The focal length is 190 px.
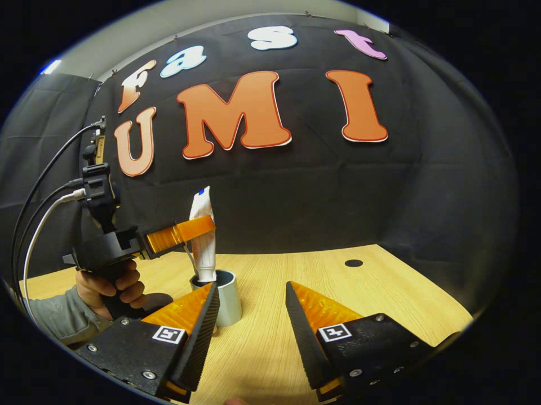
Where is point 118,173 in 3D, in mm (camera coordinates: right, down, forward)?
(-711, -166, 618)

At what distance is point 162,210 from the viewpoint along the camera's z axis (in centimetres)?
62.4

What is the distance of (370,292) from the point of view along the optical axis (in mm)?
273

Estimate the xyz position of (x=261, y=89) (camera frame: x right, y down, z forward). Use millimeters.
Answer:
(-16, -409, 467)

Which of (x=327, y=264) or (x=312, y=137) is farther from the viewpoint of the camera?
(x=312, y=137)

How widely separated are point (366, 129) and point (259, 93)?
351 millimetres

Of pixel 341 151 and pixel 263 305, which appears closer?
pixel 263 305

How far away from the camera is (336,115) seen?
0.463 metres

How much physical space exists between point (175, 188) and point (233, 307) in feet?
1.743

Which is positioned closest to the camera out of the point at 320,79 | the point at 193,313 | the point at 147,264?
the point at 193,313

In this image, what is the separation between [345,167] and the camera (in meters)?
0.502

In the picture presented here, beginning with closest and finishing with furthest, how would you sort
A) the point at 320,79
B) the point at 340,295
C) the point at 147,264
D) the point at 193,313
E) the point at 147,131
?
the point at 193,313, the point at 340,295, the point at 320,79, the point at 147,264, the point at 147,131

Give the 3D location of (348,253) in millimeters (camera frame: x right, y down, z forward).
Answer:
(243, 172, 497)

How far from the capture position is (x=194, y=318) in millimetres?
80

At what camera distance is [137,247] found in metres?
0.128

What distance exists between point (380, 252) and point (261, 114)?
0.590 m

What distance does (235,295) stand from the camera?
0.234 metres

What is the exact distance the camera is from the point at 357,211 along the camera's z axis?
52.9cm

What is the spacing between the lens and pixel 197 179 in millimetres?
576

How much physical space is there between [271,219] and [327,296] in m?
0.334

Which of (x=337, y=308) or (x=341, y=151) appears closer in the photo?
(x=337, y=308)

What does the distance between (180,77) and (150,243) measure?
0.742 metres

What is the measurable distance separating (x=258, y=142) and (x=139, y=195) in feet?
1.837
